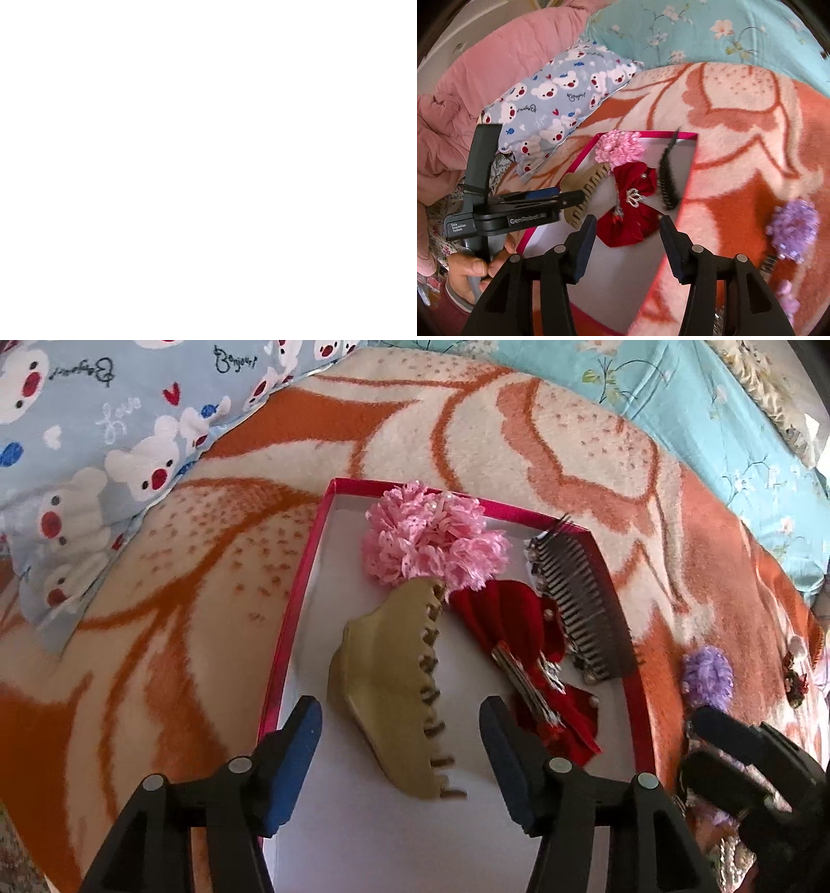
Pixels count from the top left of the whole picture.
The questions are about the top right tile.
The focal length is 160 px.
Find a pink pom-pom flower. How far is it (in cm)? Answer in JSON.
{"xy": [618, 148], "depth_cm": 25.3}
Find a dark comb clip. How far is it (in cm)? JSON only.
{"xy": [665, 180], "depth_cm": 19.8}
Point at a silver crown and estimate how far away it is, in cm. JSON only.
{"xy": [633, 198], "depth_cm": 20.7}
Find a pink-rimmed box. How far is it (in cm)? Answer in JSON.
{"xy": [582, 161], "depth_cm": 30.7}
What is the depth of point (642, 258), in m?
0.161
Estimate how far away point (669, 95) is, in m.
0.351
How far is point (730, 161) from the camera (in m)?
0.200
